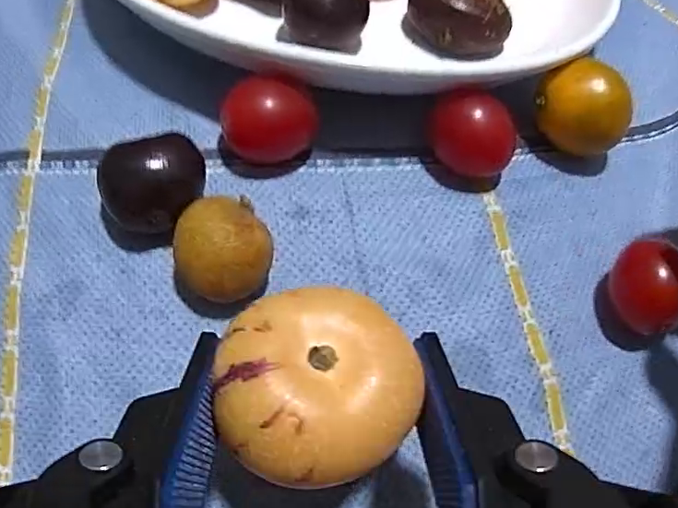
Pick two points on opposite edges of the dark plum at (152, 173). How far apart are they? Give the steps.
Actual size ≈ 3.3 cm
Edge pixels: (116, 225), (181, 134)
Size in the image = √((181 - 116)² + (225 - 134)²) = 112 px
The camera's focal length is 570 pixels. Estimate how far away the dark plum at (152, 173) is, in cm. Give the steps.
Depth = focal length · actual size / size in the image = 570 · 3.3 / 112 = 16.8 cm
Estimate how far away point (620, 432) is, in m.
0.144
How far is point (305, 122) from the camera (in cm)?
17.7
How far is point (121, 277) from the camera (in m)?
0.162
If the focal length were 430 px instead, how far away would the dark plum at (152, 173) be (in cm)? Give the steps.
Depth = focal length · actual size / size in the image = 430 · 3.3 / 112 = 12.7 cm
